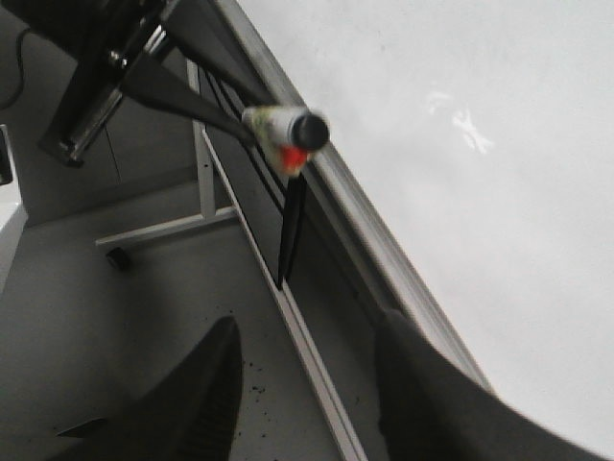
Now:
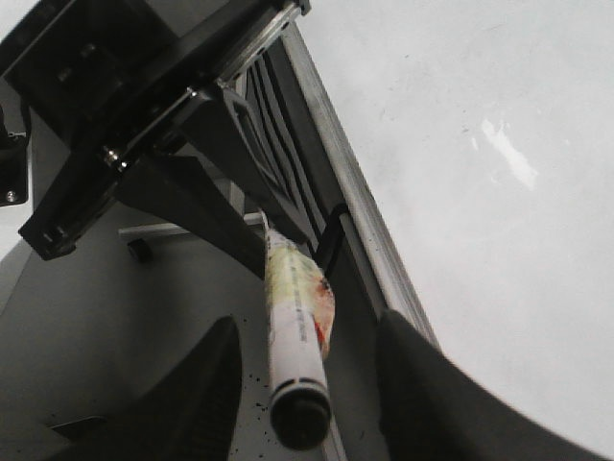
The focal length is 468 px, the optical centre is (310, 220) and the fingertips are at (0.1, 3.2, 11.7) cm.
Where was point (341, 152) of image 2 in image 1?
[286, 92]
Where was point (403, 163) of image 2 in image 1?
[339, 89]
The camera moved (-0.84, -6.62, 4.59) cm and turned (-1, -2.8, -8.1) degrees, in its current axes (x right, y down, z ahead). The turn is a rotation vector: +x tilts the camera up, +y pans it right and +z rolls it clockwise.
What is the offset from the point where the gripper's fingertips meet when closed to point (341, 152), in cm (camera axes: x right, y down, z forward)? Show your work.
In image 1: (286, 92)
Lens distortion: small
Without the rotation = (286, 92) rotated by (1, 2.8, 8.1) degrees = (328, 83)
Disparity in y = 83 − 152 = -69 px
Pixels from centre = 83 − 220 = -137 px
Depth = (focal length × move down − pixels from centre × move ahead) / disparity = (468 × (-6.62) − (-137) × 4.59) / (-69) = (-3098.16 − (-628.83)) / (-69) = -2469.33 / (-69) = 35.8 cm
Right of the camera = (x − centre x) × depth / focal length = (341 − 310) × 35.8 / 468 = 2.4 cm
Down from the camera = (y − centre y) × depth / focal length = (152 − 220) × 35.8 / 468 = -5.2 cm
Offset = (right, down, depth) − fingertips = (2.4, -5.2, 35.8) − (0.1, 3.2, 11.7) = (2.3, -8.4, 24.1) cm
Between the fingers? no
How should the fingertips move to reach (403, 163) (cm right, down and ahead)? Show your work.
In image 1: (339, 89)
Lens distortion: small
Without the rotation = (339, 89) rotated by (1, 2.8, 8.1) degrees = (381, 87)
Disparity in y = 87 − 163 = -76 px
Pixels from centre = 87 − 220 = -133 px
Depth = (focal length × move down − pixels from centre × move ahead) / disparity = (468 × (-6.62) − (-133) × 4.59) / (-76) = (-3098.16 − (-610.47)) / (-76) = -2487.69 / (-76) = 32.7 cm
Right of the camera = (x − centre x) × depth / focal length = (403 − 310) × 32.7 / 468 = 6.5 cm
Down from the camera = (y − centre y) × depth / focal length = (163 − 220) × 32.7 / 468 = -4.0 cm
Offset = (right, down, depth) − fingertips = (6.5, -4.0, 32.7) − (0.1, 3.2, 11.7) = (6.4, -7.2, 21.0) cm
Between the fingers? no
